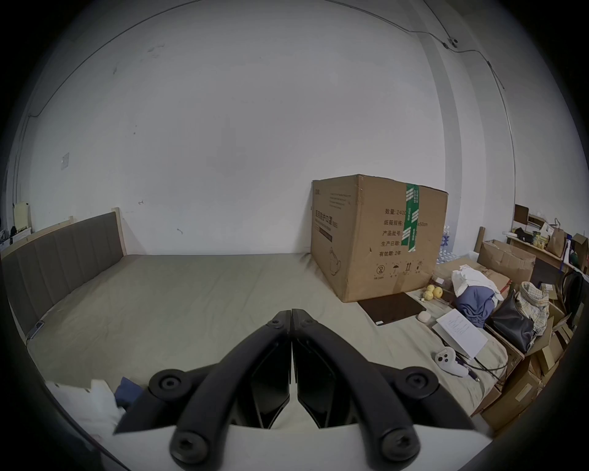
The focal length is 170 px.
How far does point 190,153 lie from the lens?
0.927 m

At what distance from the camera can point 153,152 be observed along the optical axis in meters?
0.859

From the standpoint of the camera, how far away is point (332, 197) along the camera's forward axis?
0.779m

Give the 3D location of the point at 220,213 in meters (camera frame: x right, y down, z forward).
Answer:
(-0.485, -0.149, 1.068)

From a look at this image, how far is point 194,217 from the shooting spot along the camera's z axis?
1.041m

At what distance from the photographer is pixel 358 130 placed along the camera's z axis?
1051mm

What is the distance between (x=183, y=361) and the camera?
329 mm

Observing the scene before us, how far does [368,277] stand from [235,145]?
105.2 centimetres

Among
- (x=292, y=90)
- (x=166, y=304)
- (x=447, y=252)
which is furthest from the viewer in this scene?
(x=447, y=252)

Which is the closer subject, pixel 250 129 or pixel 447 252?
pixel 250 129

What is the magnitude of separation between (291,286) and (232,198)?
0.672 meters

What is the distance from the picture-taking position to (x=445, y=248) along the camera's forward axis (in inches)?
46.35

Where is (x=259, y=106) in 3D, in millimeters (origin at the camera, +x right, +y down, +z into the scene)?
(-226, -848, 920)

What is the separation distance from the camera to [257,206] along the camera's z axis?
110.1cm

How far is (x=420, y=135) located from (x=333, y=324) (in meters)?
1.647

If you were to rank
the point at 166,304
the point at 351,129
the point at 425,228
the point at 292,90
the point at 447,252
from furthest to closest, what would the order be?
the point at 447,252, the point at 351,129, the point at 292,90, the point at 425,228, the point at 166,304

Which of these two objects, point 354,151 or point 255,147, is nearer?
point 255,147

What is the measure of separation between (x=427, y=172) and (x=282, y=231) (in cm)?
140.1

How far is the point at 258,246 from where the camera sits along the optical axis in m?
1.169

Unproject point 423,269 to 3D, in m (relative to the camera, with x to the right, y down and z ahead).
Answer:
(0.629, 0.166, 0.691)

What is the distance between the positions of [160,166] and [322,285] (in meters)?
1.271

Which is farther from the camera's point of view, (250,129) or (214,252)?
(214,252)

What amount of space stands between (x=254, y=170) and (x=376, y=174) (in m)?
0.877
